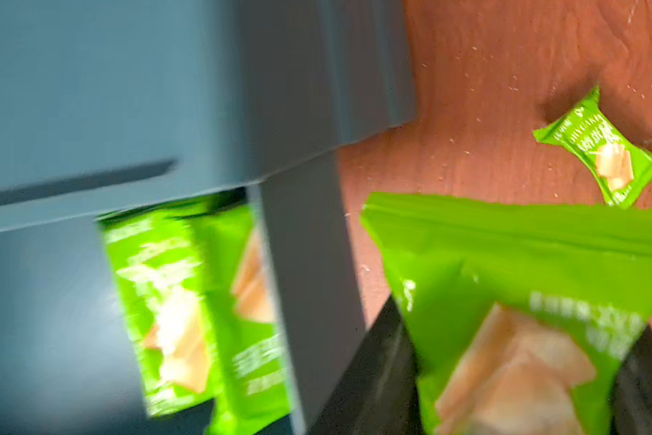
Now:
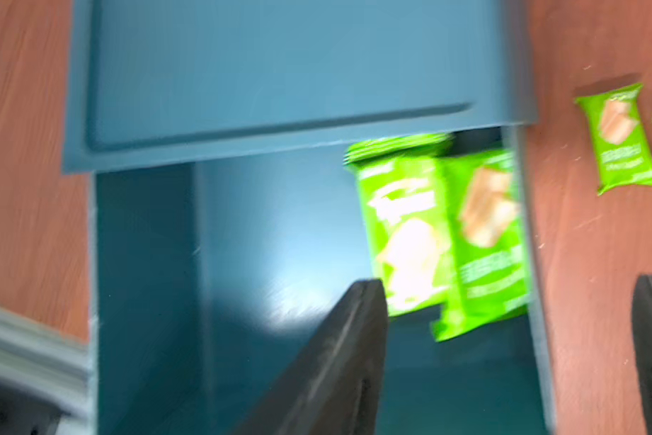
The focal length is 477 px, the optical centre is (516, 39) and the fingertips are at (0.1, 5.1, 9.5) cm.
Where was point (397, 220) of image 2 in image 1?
[161, 293]
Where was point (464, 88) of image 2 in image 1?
[166, 139]
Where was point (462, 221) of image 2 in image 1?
[235, 295]
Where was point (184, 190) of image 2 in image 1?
out of view
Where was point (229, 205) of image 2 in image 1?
out of view
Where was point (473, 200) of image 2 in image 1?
[249, 267]
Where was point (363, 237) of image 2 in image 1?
[120, 316]
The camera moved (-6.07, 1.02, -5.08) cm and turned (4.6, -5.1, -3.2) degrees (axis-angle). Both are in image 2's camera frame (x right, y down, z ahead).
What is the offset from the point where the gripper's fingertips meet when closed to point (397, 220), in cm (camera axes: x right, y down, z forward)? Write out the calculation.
In image 1: (161, 293)
Lens distortion: small
Corrected for the turn = (161, 293) rotated by (-4.6, 5.1, 3.2) degrees = (195, 307)
Disparity in x = 195 - 397 = -202 px
Pixels from centre = 195 - 516 = -321 px
Depth = (focal length × move right - pixels from centre × move ahead) / disparity = (477 × (-6.07) - (-321) × (-5.08)) / (-202) = (-2895.39 - 1630.68) / (-202) = -4526.07 / (-202) = 22.4 cm
Right of the camera ≈ -5.6 cm
Down from the camera ≈ 7.9 cm
From the fingertips = (right, down, depth) - fingertips = (-5.6, 7.9, 22.4) - (0.1, 5.1, 9.5) = (-5.7, 2.8, 12.9) cm
Would the fingertips close on that exact spot? no
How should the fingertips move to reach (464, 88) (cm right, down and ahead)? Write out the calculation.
In image 1: (166, 139)
Lens distortion: small
Corrected for the turn = (166, 139) rotated by (-4.6, 5.1, 3.2) degrees = (216, 155)
Disparity in x = 216 - 464 = -248 px
Pixels from centre = 216 - 516 = -300 px
Depth = (focal length × move right - pixels from centre × move ahead) / disparity = (477 × (-6.07) - (-300) × (-5.08)) / (-248) = (-2895.39 - 1524) / (-248) = -4419.39 / (-248) = 17.8 cm
Right of the camera = (x - centre x) × depth / focal length = (464 - 516) × 17.8 / 477 = -1.9 cm
Down from the camera = (y - centre y) × depth / focal length = (88 - 39) × 17.8 / 477 = 1.8 cm
From the fingertips = (right, down, depth) - fingertips = (-1.9, 1.8, 17.8) - (0.1, 5.1, 9.5) = (-2.0, -3.3, 8.3) cm
Would the fingertips close on that exact spot? no
